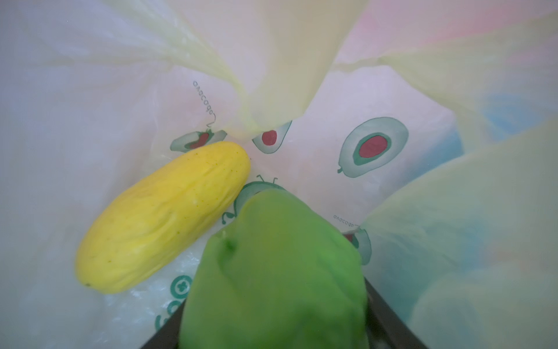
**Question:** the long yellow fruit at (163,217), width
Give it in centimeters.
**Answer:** 5.4 centimeters.

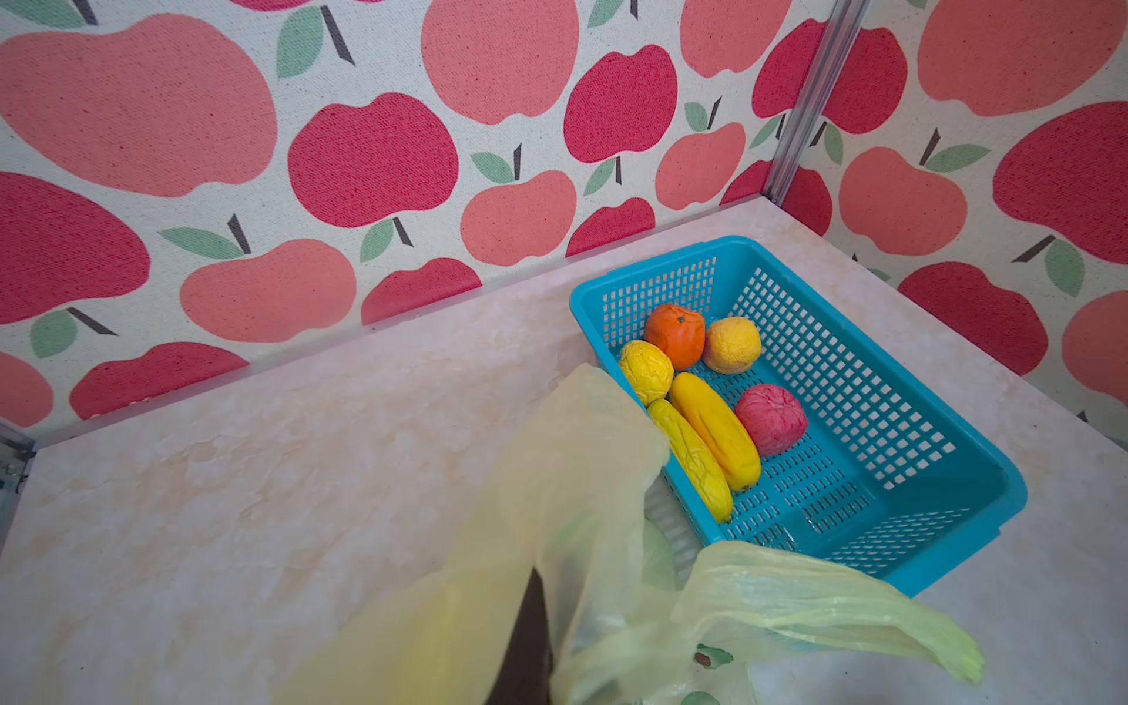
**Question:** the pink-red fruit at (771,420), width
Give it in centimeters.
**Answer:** 6.2 centimeters.

